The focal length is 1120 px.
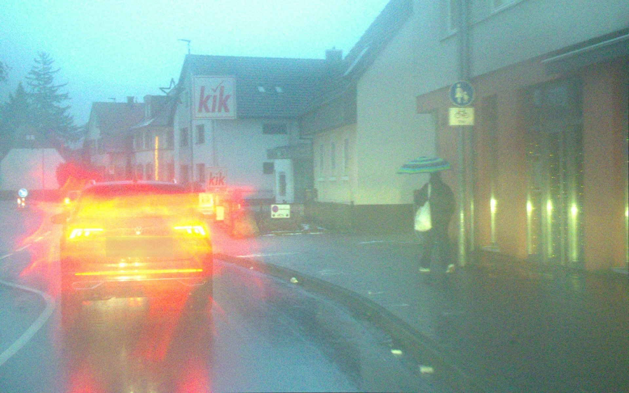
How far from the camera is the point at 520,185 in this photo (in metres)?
19.7

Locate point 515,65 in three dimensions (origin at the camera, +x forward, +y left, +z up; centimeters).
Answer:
(1983, -359, 224)

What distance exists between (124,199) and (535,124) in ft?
30.0

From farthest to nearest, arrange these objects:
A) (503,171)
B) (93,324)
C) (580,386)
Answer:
1. (503,171)
2. (93,324)
3. (580,386)

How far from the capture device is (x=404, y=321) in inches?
440

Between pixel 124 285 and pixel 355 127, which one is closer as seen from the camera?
pixel 124 285

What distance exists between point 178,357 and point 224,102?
39402 millimetres

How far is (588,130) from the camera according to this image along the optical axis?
53.6ft

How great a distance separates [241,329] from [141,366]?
3.87 feet

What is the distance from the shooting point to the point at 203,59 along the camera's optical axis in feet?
169

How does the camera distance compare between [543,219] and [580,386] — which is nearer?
[580,386]

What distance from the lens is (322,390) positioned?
8.20 meters

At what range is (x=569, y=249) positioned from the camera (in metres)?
17.6

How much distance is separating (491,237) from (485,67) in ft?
14.2

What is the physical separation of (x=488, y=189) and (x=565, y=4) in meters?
5.23

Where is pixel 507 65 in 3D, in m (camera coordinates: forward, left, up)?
(20.04, -3.49, 2.26)

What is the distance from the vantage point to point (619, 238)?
15.5 metres

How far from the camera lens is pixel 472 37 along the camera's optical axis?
22.2 meters

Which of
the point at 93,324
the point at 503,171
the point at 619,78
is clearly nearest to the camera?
the point at 93,324

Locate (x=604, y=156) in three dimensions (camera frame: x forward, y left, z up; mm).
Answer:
(15992, -4161, 508)

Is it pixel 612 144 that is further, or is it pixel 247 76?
pixel 247 76

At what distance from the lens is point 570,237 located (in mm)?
17367

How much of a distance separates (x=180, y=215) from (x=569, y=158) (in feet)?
24.7
